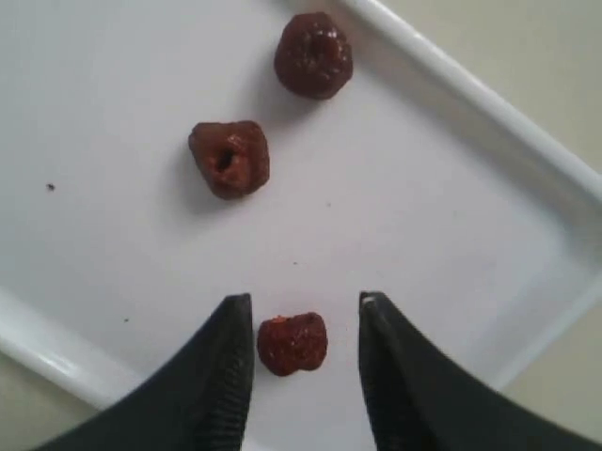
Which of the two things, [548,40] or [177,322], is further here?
[177,322]

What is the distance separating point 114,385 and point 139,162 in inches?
3.90

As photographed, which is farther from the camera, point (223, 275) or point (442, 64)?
point (223, 275)

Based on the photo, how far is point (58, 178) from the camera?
180 millimetres

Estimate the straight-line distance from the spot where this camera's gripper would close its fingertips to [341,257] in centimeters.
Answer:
6.5

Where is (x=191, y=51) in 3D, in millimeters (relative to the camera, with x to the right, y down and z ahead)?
(-38, -54, 163)

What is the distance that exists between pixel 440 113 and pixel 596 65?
0.053m

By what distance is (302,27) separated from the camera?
14.2 centimetres

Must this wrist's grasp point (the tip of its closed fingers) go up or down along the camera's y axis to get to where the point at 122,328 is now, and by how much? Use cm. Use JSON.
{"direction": "down", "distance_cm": 2.1}

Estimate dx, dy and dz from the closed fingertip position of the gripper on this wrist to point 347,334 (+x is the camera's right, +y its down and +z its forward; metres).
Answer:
(0.018, 0.022, 0.072)

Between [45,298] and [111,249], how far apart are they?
0.038 meters

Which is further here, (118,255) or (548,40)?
(118,255)

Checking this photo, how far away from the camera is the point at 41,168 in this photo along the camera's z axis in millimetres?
179

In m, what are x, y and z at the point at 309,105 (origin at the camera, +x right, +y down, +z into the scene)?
(0.004, -0.036, 0.166)

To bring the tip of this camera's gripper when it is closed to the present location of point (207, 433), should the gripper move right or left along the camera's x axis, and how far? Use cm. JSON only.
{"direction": "left", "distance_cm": 1.8}

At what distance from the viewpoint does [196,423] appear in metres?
0.076

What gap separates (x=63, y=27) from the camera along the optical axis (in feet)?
0.538

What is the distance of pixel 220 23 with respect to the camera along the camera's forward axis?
16.0cm

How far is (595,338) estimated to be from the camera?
0.188 meters

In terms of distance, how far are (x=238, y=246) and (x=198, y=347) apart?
9.5 centimetres

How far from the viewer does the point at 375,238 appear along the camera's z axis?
18.0cm

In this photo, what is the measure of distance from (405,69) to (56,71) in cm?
12.4

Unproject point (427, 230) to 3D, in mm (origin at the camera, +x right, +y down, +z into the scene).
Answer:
(49, 10, 178)

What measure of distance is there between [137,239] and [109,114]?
0.049 m

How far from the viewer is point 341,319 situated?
0.190 m
